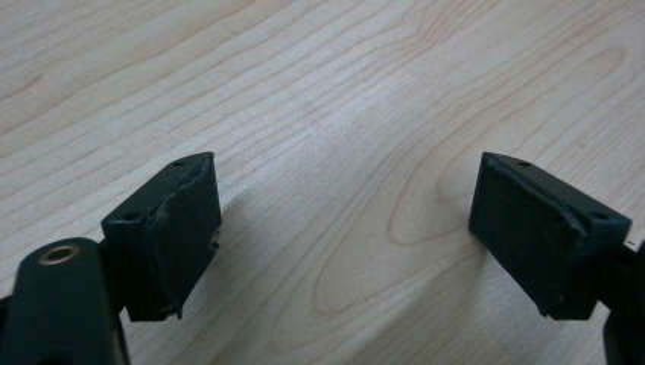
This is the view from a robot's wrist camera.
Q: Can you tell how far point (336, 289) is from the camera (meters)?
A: That's 0.093 m.
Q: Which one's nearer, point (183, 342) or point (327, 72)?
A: Point (183, 342), I think.
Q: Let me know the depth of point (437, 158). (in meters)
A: Around 0.110 m.
